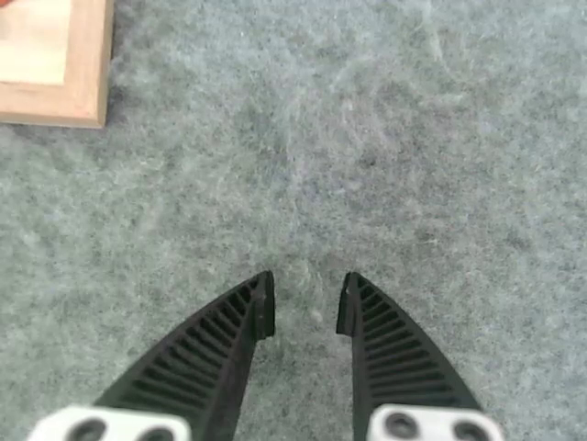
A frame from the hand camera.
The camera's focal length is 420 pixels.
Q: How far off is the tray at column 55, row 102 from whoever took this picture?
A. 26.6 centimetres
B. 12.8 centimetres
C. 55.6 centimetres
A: B.
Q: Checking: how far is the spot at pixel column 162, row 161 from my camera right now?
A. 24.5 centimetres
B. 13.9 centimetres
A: B.
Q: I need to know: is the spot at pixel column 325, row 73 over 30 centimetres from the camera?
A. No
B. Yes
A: A.
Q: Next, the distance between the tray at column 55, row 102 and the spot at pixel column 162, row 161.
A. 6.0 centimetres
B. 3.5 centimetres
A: B.
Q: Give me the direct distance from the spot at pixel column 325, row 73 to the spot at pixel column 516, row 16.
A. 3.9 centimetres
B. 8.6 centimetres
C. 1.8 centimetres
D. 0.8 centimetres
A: B.
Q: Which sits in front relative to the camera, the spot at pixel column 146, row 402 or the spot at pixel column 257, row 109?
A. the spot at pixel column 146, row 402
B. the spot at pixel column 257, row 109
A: A.
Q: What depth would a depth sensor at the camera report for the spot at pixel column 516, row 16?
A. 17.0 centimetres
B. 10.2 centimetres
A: A.
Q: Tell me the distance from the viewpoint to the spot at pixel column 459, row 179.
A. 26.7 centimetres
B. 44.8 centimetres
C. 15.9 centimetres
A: C.
